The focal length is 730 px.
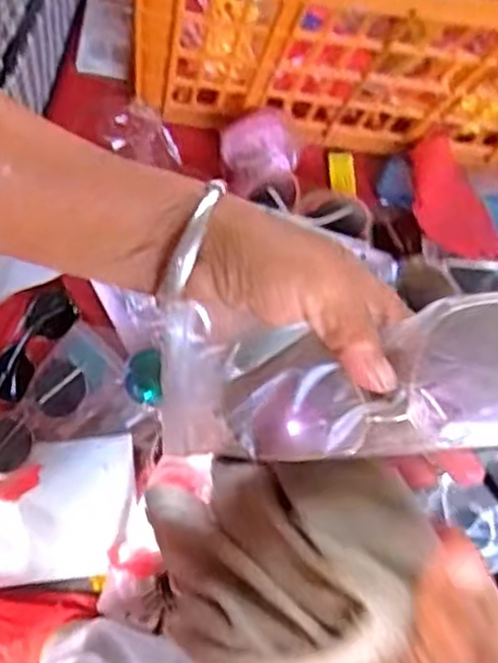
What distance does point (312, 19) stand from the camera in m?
0.636

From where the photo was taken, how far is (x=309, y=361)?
1.027ft

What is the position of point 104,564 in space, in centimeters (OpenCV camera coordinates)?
(-14.9, 23.7, 73.4)

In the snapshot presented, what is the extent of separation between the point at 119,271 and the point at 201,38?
0.443 m

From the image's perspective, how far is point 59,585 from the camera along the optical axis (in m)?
0.728

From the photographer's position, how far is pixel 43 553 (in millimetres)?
714

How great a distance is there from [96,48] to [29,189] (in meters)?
0.611

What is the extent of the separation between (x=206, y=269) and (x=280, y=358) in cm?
4.9

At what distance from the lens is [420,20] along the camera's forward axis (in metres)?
0.611

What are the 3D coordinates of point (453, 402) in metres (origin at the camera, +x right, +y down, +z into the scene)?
(0.078, 0.028, 0.305)

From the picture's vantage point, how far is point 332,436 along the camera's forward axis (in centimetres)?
31.0

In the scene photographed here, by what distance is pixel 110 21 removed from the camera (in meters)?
0.849

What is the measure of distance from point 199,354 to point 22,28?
45.1 centimetres

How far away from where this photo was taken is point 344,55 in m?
0.685

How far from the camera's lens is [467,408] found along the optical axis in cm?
30.5

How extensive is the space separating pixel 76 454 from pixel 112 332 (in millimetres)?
129

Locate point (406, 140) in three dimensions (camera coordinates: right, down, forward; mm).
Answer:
(168, -213, 847)
